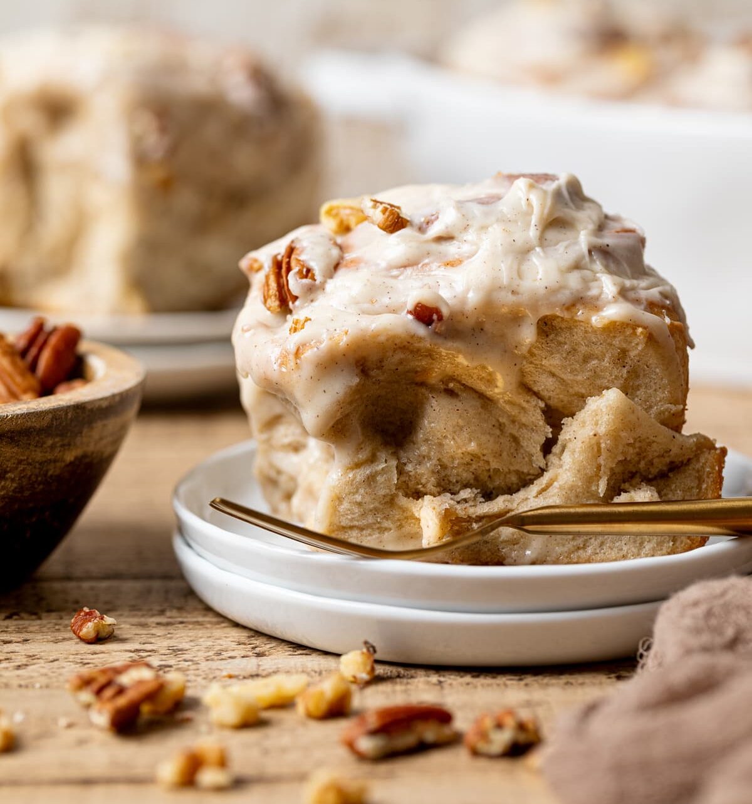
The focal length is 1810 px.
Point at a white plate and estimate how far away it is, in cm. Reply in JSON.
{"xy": [418, 622], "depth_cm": 33.2}
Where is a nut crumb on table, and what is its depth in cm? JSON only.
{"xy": [126, 693], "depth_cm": 31.5}
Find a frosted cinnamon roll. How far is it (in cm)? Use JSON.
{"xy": [466, 370], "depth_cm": 35.4}
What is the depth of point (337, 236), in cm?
37.6
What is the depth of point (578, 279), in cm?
35.1
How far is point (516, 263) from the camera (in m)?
0.349
